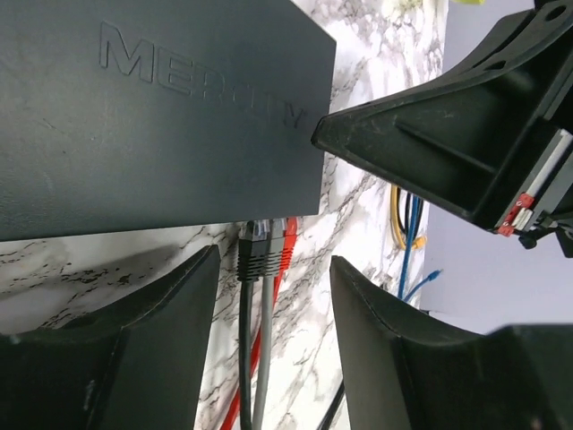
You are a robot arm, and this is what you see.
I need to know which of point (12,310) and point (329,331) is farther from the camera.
Point (329,331).
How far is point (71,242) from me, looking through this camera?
114 millimetres.
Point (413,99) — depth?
151 millimetres.
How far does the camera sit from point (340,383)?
359 millimetres.
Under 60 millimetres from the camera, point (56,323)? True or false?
False.
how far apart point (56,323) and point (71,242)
27 millimetres.
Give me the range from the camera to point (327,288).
297 millimetres.
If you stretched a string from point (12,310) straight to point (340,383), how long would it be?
323 millimetres.
